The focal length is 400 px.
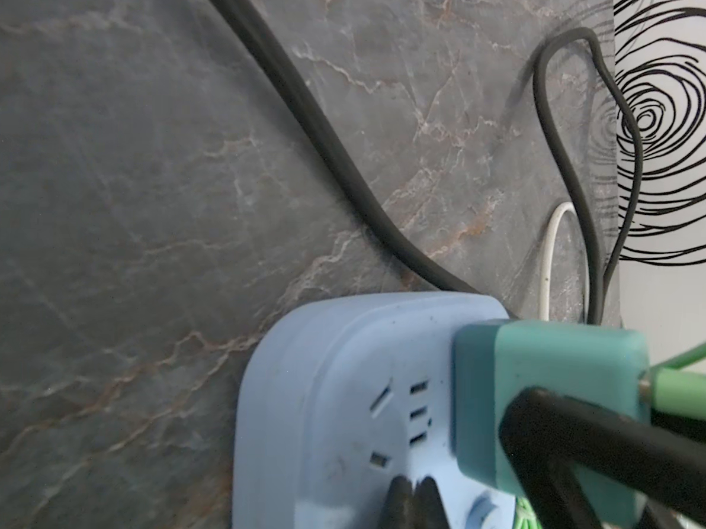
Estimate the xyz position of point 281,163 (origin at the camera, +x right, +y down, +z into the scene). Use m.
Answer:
(-0.018, -0.025, 0.111)

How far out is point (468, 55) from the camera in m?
0.17

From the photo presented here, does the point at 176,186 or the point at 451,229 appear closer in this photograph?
the point at 176,186

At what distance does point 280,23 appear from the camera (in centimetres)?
11.1

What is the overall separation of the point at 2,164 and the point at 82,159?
0.036 ft

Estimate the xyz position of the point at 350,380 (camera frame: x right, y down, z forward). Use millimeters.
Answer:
(0, 24, 88)

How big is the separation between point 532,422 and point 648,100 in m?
0.46

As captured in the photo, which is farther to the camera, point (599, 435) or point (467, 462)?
point (467, 462)

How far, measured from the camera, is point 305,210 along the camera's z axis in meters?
0.12

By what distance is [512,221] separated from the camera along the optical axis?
207mm

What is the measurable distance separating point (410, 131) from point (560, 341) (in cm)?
9.2

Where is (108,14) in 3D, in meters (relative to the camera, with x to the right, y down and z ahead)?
(-0.047, -0.046, 0.086)

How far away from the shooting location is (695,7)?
13.80 inches

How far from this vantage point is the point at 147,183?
91mm

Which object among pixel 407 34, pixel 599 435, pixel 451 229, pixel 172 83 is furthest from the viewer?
pixel 451 229

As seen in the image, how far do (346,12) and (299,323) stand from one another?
9.2 cm

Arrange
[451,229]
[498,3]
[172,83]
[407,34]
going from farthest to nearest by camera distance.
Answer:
[498,3], [451,229], [407,34], [172,83]

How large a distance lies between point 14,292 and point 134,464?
0.04 meters

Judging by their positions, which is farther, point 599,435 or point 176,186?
point 176,186

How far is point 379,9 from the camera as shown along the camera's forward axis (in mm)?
137

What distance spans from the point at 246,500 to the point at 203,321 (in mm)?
40

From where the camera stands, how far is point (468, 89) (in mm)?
176

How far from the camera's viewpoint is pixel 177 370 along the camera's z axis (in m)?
0.10
